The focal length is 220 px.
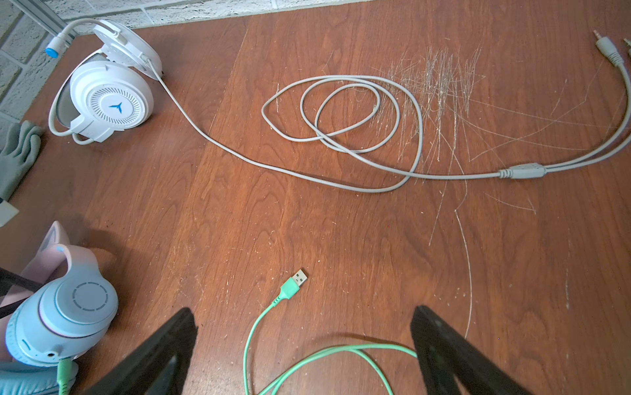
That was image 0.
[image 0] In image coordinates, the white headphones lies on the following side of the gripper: left.
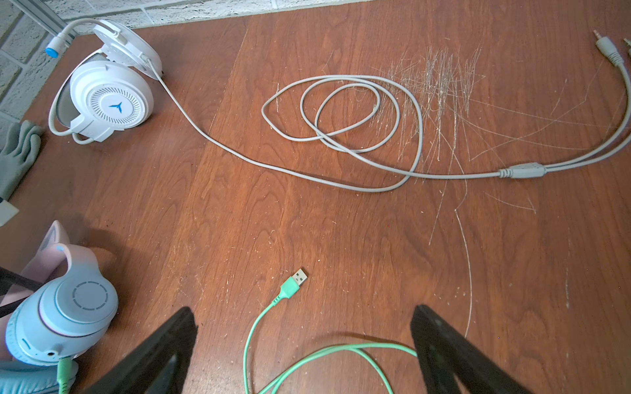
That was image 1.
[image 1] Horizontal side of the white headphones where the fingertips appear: right
